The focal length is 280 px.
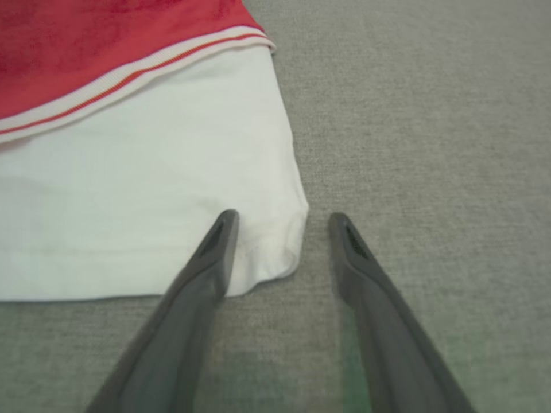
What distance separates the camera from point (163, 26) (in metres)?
0.143

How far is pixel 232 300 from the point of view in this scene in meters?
0.087

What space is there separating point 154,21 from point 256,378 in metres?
0.169

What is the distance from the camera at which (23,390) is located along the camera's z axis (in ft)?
0.248

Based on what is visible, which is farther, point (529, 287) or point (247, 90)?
point (247, 90)

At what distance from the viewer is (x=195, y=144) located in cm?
11.3

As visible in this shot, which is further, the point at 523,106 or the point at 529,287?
the point at 523,106

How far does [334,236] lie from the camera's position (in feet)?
0.301

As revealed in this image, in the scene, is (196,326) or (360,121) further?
(360,121)

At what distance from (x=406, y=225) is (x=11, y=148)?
0.497 feet

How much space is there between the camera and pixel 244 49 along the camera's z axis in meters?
0.139

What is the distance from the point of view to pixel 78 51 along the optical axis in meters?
0.132

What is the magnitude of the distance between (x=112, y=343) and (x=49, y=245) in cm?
3.8

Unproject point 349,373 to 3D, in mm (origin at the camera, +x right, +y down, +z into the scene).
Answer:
(21, 47, 78)

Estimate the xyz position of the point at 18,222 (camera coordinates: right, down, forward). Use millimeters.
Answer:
(-85, 5, 93)

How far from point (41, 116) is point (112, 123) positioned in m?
0.029

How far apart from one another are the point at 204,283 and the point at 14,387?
0.202 ft

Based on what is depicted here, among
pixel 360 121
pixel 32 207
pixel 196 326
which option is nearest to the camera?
pixel 196 326

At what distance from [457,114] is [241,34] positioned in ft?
0.372

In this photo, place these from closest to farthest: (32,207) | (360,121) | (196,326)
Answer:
(196,326), (32,207), (360,121)

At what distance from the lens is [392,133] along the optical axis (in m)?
0.121

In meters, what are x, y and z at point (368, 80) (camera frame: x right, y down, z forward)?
(0.047, -0.065, 0.140)

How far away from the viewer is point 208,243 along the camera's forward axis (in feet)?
0.286
